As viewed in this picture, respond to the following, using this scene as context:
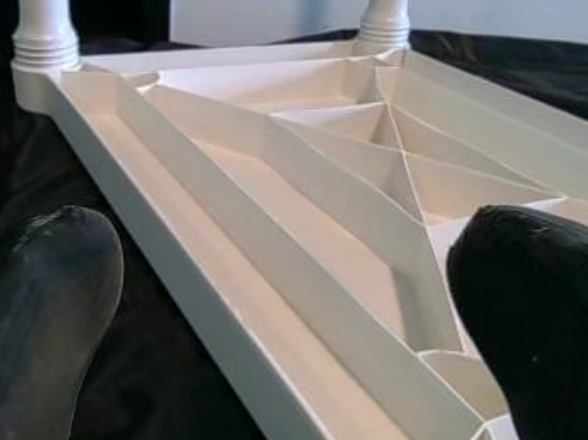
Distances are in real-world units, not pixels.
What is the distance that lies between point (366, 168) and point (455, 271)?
1.060ft

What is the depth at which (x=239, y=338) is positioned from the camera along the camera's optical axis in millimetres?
254

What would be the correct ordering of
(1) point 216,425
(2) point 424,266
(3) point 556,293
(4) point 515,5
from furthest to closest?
1. (4) point 515,5
2. (2) point 424,266
3. (1) point 216,425
4. (3) point 556,293

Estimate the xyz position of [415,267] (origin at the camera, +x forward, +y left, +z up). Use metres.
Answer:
(0.339, -0.058, -0.023)

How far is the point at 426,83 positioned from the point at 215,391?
1.297 ft

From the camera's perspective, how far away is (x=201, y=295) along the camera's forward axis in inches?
11.08

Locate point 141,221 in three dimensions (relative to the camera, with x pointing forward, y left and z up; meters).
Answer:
(0.336, 0.075, -0.001)

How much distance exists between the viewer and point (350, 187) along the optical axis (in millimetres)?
391

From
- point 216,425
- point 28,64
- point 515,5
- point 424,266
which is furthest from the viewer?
point 515,5

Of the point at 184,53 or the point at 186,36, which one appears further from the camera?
the point at 186,36

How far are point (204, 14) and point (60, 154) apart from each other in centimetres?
43.7

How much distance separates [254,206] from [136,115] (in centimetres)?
16.6

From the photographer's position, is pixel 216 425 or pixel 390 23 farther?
pixel 390 23

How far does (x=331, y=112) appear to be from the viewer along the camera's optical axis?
483mm

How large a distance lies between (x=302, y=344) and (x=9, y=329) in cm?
22.2

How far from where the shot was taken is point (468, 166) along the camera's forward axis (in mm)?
444

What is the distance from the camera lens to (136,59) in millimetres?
535

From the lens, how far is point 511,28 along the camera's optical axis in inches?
36.40

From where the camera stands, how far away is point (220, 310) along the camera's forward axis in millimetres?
267

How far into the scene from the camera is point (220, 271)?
32.2 centimetres

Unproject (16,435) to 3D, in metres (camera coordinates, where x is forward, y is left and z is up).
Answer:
(0.063, 0.026, -0.020)

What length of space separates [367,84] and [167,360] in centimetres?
39.0

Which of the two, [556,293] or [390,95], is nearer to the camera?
[556,293]
